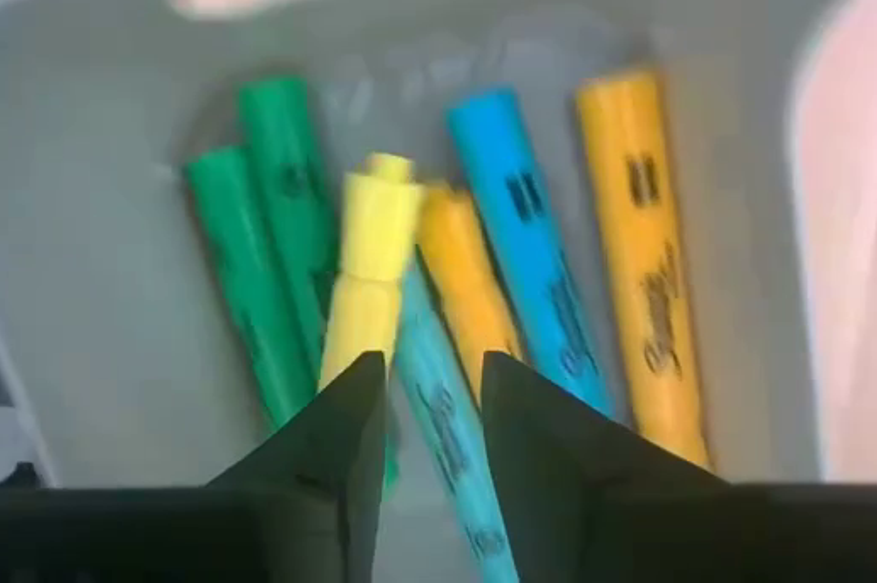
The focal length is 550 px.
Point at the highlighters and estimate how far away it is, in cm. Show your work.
Location: (643, 295)
Edge pixels: (611, 278), (684, 269)
Apparent size = √((684 − 611)² + (278 − 269)²) = 74 px
Real size ≈ 1.8 cm
Depth = focal length × real size ÷ apparent size = 550 × 1.8 ÷ 74 = 13.4 cm
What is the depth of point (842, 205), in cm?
14.4
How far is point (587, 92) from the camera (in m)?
0.132
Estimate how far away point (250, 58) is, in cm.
15.1
